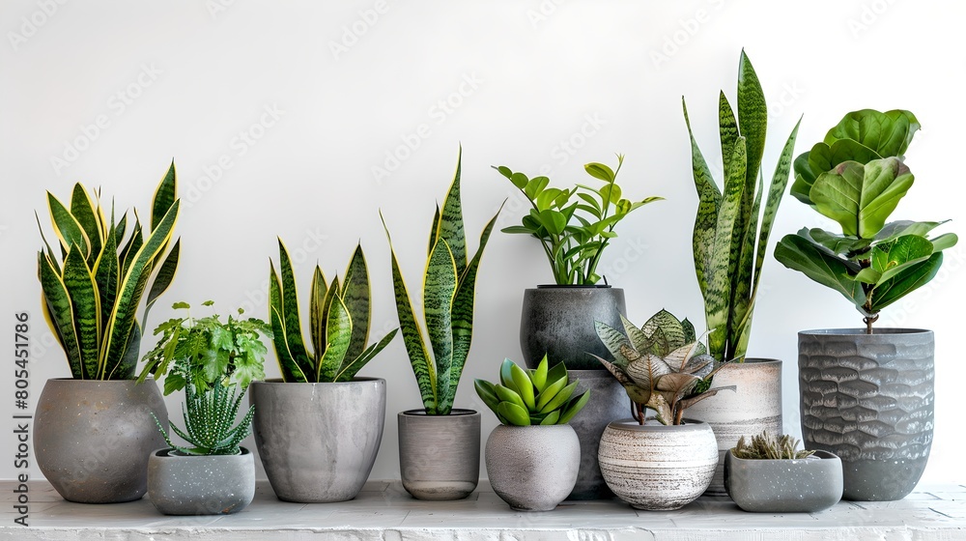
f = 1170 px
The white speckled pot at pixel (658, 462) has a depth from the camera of 1.5 m.
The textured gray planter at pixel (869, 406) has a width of 0.2 m.
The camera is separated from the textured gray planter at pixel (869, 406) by 1.6 m.
